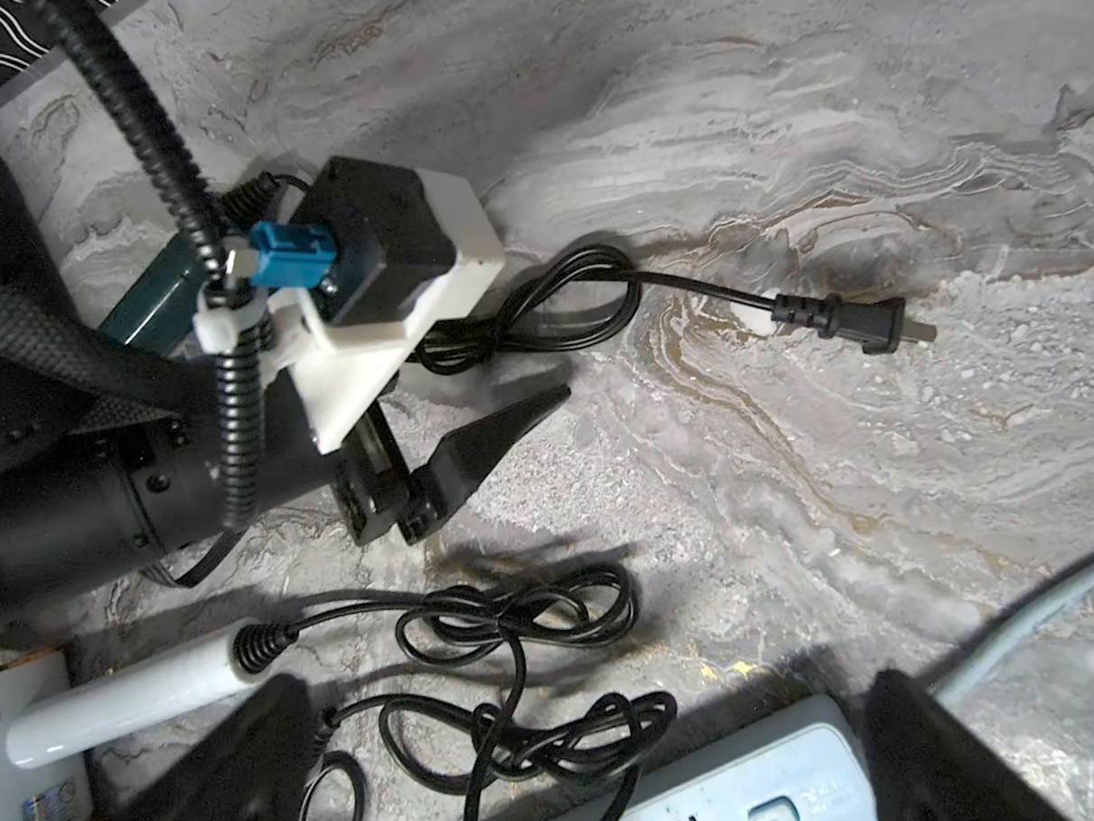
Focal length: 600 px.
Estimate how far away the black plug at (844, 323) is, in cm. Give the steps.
Real span: about 6.2 cm
Endpoints: (775, 320), (935, 327)
Apparent span = sqrt((935 - 775)^2 + (327 - 320)^2) = 160 px
Depth = focal length * real span / apparent span = 600 * 6.2 / 160 = 23.2 cm
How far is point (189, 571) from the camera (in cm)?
34.8
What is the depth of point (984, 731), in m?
0.230
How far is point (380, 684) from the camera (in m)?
0.323
